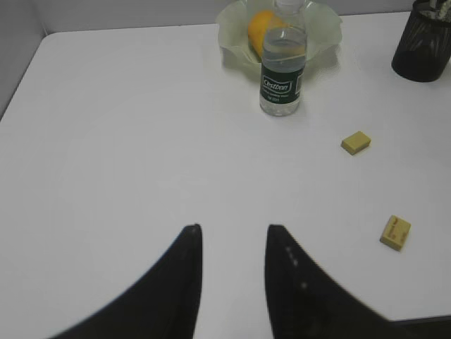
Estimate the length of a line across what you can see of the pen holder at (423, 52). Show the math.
Real span: about 9.7 cm
Edge pixels: (413, 80), (436, 18)
Span in the image = sqrt((436 - 413)^2 + (80 - 18)^2) = 66 px
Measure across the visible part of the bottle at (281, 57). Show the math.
Real span: about 5.6 cm
Edge pixels: (262, 56), (305, 59)
Span in the image = sqrt((305 - 262)^2 + (59 - 56)^2) = 43 px
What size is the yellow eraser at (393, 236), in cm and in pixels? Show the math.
Real span: about 3.2 cm
Edge pixels: (389, 246), (402, 220)
Span in the image = sqrt((402 - 389)^2 + (246 - 220)^2) = 29 px
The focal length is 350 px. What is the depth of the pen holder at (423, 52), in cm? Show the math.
Depth = focal length * real span / span in the image = 350 * 9.7 / 66 = 51.4 cm
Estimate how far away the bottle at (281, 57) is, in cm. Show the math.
Depth = focal length * real span / span in the image = 350 * 5.6 / 43 = 45.6 cm
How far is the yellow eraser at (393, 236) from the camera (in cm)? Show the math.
Depth = focal length * real span / span in the image = 350 * 3.2 / 29 = 38.6 cm
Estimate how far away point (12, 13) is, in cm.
56.7
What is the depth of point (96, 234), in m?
0.384
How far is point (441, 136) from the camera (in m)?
0.472
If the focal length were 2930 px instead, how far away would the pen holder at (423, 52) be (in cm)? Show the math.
Depth = focal length * real span / span in the image = 2930 * 9.7 / 66 = 430.6 cm
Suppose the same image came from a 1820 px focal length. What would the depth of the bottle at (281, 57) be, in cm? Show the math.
Depth = focal length * real span / span in the image = 1820 * 5.6 / 43 = 237.0 cm
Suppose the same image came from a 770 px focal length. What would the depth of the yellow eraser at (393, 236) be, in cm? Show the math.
Depth = focal length * real span / span in the image = 770 * 3.2 / 29 = 85.0 cm
